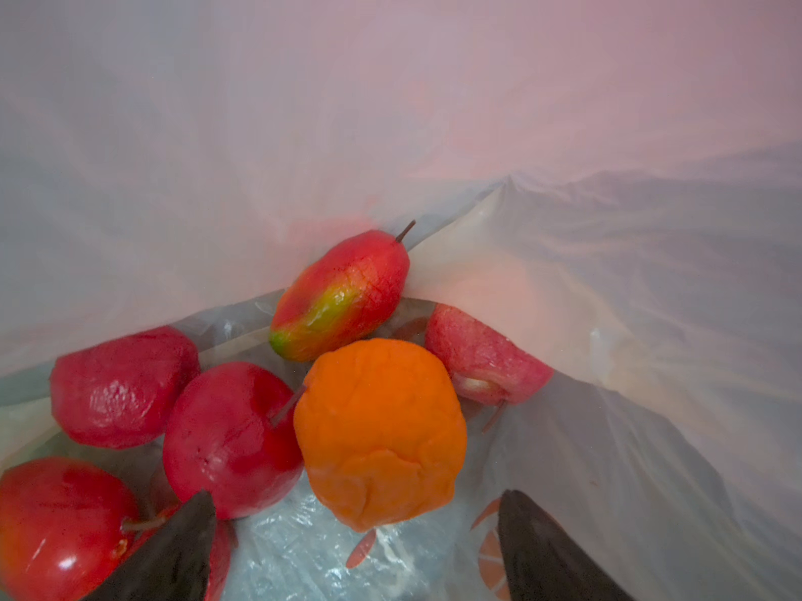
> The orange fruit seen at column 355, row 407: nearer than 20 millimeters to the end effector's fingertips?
no
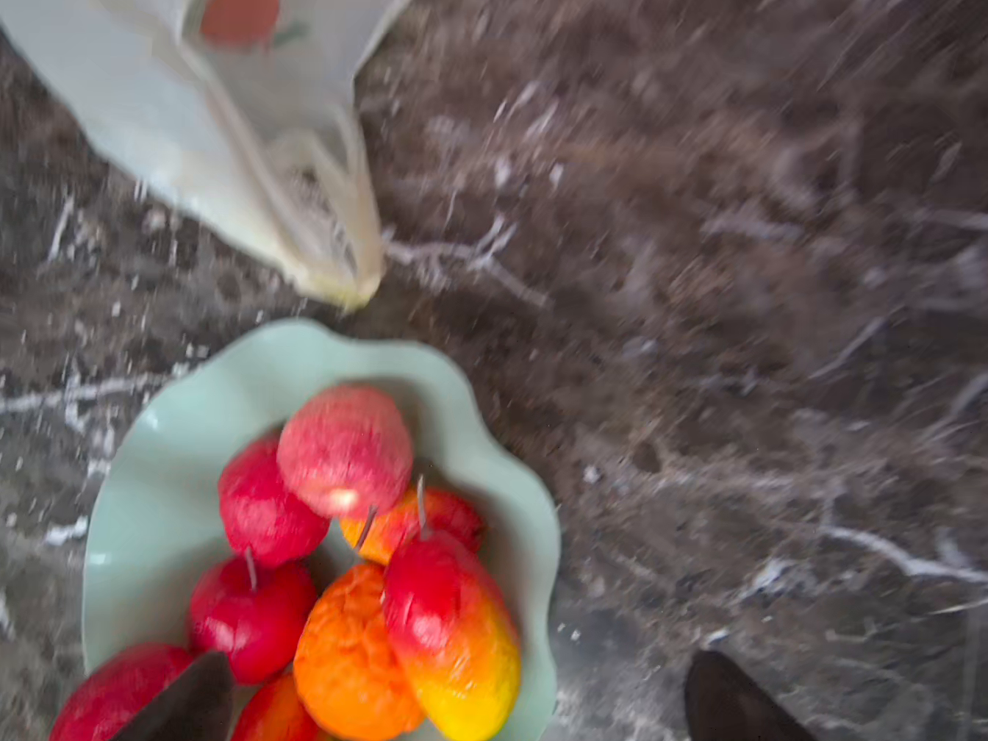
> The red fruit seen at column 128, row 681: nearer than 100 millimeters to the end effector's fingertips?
no
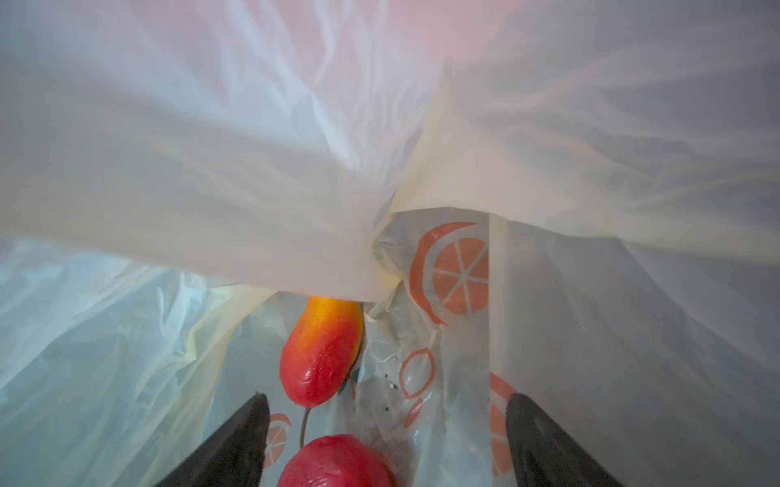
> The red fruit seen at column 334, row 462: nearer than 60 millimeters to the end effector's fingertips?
no
